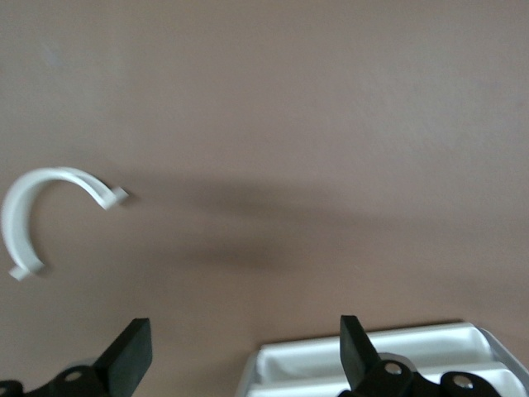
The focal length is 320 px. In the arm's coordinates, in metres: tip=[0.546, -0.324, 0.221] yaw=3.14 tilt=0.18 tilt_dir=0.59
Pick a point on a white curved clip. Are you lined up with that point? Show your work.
White curved clip: at (22, 192)
Where the gripper would land: (285, 218)
Gap right in the picture ≈ -0.344 m
Gap up in the picture ≈ 0.033 m
Picture right, in the arm's axes = (cos(yaw), sin(yaw)) = (cos(3.14), sin(3.14)) = (-1.000, 0.002)
Picture up, in the arm's axes = (-sin(yaw), cos(yaw)) = (-0.002, -1.000)
Move = gap right × picture right + gap up × picture up = -0.344 × (-1.000, 0.002) + 0.033 × (-0.002, -1.000) = (0.344, -0.034) m
New position = tip + move = (0.546, -0.324) + (0.344, -0.034) = (0.890, -0.358) m
Length of the move = √(0.344² + (-0.034)²) = 0.346 m
Lined up (within 0.02 m)? 0.346 ≥ 0.02, so no
